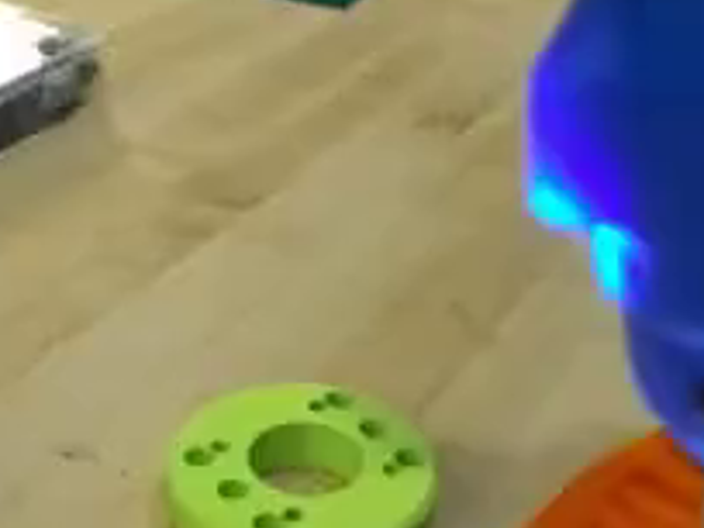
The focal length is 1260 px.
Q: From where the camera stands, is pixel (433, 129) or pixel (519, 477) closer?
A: That would be pixel (519, 477).
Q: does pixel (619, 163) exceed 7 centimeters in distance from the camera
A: yes
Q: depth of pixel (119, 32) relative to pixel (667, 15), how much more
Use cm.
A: Pixel (119, 32) is 74.9 centimeters farther back.
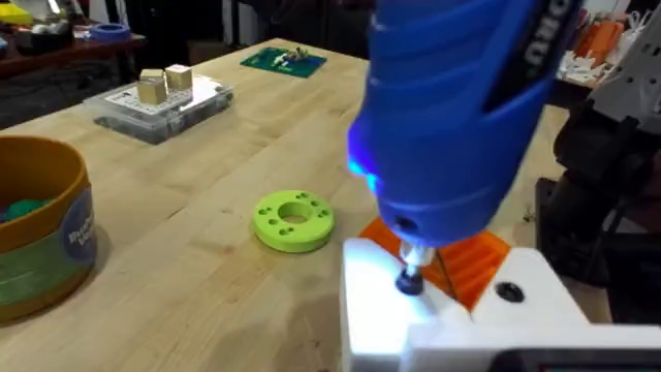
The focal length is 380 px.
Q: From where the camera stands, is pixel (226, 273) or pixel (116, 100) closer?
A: That would be pixel (226, 273).
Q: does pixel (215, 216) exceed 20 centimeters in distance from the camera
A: yes
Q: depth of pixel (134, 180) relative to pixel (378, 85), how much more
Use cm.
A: Pixel (134, 180) is 41.1 centimeters farther back.
